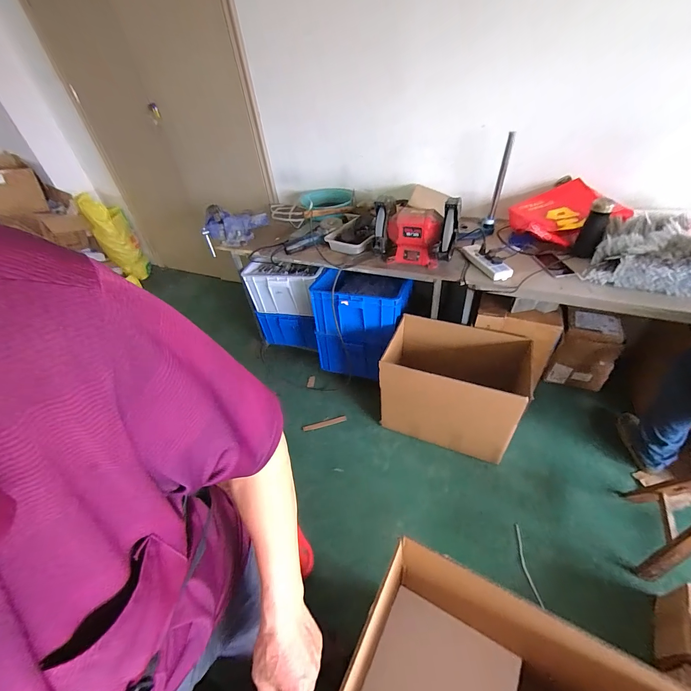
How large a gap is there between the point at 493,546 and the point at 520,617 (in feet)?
1.880

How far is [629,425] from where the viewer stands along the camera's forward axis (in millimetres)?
1204

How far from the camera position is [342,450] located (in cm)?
138.9

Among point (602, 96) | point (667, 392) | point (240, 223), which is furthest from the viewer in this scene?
point (240, 223)

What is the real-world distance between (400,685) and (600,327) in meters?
1.374

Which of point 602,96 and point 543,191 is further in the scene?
point 543,191

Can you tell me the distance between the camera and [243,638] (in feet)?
1.672

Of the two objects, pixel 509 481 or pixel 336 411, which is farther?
pixel 336 411

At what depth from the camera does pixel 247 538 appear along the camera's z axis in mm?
499

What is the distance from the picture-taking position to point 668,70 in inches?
34.50

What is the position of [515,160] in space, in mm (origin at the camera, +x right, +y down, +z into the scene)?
(637, -693, 1191)

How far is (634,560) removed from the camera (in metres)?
1.017

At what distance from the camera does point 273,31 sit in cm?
80.3

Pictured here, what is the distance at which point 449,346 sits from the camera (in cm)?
126.9

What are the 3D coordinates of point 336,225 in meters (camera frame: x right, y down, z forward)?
(-0.038, -0.509, 1.349)

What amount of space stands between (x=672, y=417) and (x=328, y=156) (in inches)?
66.34

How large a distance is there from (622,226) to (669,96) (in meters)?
0.361

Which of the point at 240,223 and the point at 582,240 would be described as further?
the point at 240,223

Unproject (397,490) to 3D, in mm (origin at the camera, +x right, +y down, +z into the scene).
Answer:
(202, 559, 1224)

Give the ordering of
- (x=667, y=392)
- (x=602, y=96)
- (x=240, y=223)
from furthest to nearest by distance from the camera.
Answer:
(x=240, y=223), (x=667, y=392), (x=602, y=96)

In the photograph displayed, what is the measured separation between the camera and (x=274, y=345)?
1.823m

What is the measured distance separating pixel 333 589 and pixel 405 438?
0.623 m

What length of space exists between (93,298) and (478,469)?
1371 millimetres
